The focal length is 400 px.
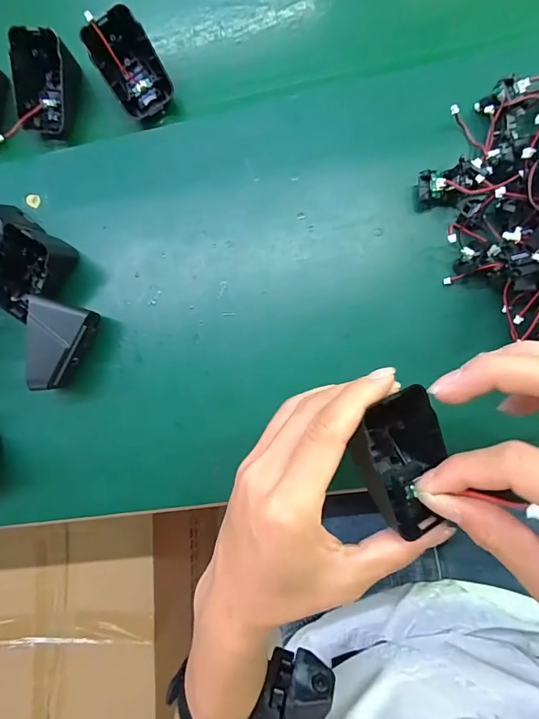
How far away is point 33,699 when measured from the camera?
64.4cm

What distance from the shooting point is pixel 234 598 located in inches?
7.95

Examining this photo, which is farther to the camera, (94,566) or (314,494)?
(94,566)

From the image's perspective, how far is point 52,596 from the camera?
65.4 centimetres

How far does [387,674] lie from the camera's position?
0.319m

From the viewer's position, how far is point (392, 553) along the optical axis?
0.650 feet

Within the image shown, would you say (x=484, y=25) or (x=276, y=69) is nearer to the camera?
(x=276, y=69)

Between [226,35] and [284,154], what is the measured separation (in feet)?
0.393

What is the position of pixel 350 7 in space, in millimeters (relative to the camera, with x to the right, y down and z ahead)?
(162, -703, 796)

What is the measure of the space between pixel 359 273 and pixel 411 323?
5.2cm

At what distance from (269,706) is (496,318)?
0.294m

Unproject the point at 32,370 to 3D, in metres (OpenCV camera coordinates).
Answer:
(-0.163, 0.007, 0.273)

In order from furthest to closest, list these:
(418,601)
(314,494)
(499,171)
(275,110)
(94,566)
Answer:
(94,566) → (418,601) → (275,110) → (499,171) → (314,494)

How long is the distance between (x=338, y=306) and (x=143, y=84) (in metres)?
0.236

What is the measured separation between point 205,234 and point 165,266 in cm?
4.0

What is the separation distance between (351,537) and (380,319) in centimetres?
14.9

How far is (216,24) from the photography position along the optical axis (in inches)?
12.73

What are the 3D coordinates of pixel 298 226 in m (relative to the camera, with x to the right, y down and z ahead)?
(0.022, -0.100, 0.299)

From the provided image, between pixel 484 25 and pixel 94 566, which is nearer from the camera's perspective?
pixel 94 566

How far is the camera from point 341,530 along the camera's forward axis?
22.4cm

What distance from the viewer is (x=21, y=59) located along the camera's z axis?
0.309 meters

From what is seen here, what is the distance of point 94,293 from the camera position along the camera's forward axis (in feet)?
1.032

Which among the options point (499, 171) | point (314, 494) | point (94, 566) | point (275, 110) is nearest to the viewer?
point (314, 494)
